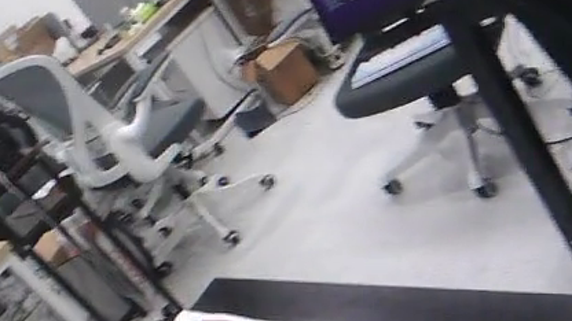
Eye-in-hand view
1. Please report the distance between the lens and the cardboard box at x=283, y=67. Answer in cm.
323.1 cm
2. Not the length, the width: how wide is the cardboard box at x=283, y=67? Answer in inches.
9.4 in
